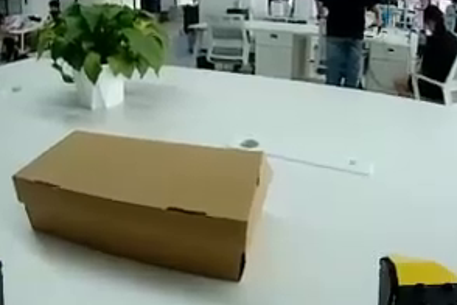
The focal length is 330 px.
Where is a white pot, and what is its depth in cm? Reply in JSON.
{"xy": [98, 95], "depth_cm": 88.0}
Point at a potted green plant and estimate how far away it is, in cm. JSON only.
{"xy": [98, 44], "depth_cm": 79.7}
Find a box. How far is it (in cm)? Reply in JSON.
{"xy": [167, 204], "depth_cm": 32.3}
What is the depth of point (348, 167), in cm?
55.1
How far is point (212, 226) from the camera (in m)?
0.308
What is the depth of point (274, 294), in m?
0.305
